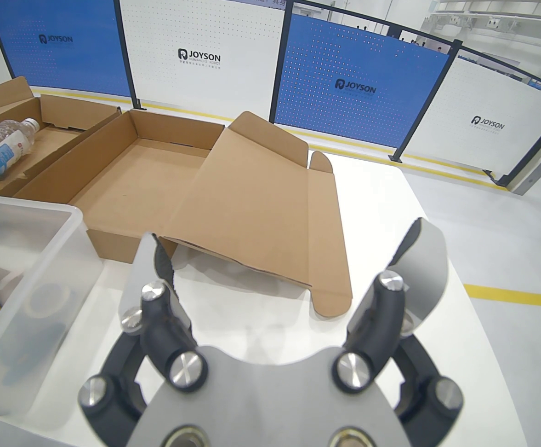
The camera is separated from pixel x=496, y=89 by 1.81 metres.
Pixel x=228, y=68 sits 2.06 metres from the camera.
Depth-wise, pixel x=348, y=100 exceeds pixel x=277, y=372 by 2.07 metres.
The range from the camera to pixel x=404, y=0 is 2.05 metres.
